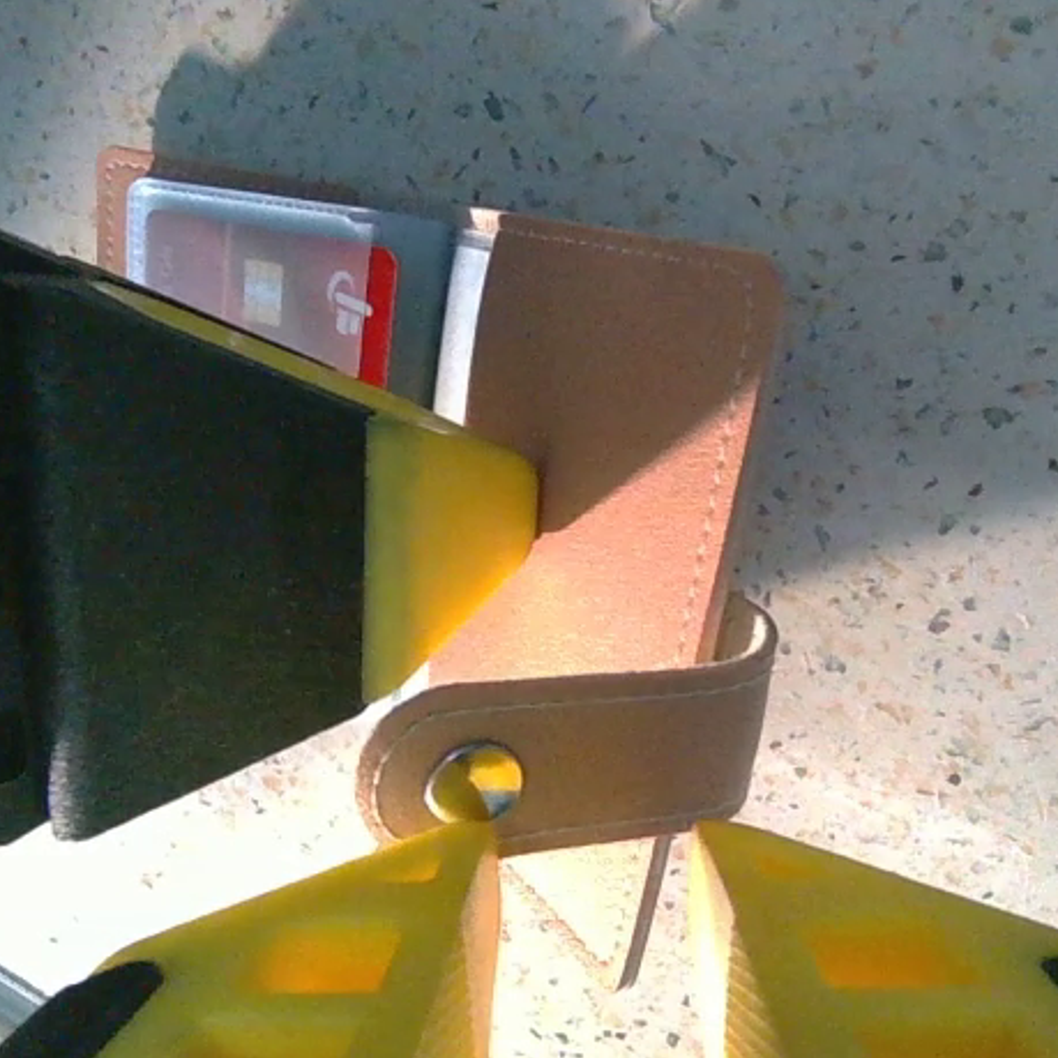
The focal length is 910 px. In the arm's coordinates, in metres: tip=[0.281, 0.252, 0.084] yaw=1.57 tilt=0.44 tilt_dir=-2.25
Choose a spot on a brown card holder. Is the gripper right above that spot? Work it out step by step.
Brown card holder: at (651, 683)
Going straight down, the gripper lands at: (625, 817)
Error right in the picture ≈ 0.002 m
Error up in the picture ≈ 0.015 m
Picture right, in the arm's axes = (cos(yaw), sin(yaw)) = (cos(1.57), sin(1.57)) = (0.001, 1.000)
Picture up, in the arm's axes = (-sin(yaw), cos(yaw)) = (-1.000, 0.001)
Move = error right × picture right + error up × picture up = 0.002 × (0.001, 1.000) + 0.015 × (-1.000, 0.001) = (-0.015, 0.002) m
Target = tip + move = (0.281, 0.252) + (-0.015, 0.002) = (0.266, 0.254) m
Length of the move = √((-0.015)² + 0.002²) = 0.015 m
Lined up (within 0.02 m)? 0.015 < 0.02, so yes
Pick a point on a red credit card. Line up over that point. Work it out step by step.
Red credit card: at (316, 293)
Going straight down, the gripper lands at: (625, 817)
Error right in the picture ≈ -0.071 m
Error up in the picture ≈ 0.063 m
Picture right, in the arm's axes = (cos(yaw), sin(yaw)) = (cos(1.57), sin(1.57)) = (0.001, 1.000)
Picture up, in the arm's axes = (-sin(yaw), cos(yaw)) = (-1.000, 0.001)
Move = error right × picture right + error up × picture up = -0.071 × (0.001, 1.000) + 0.063 × (-1.000, 0.001) = (-0.063, -0.071) m
Target = tip + move = (0.281, 0.252) + (-0.063, -0.071) = (0.218, 0.181) m
Length of the move = √((-0.063)² + (-0.071)²) = 0.095 m
Lined up already (within 0.02 m)? 0.095 ≥ 0.02, so no
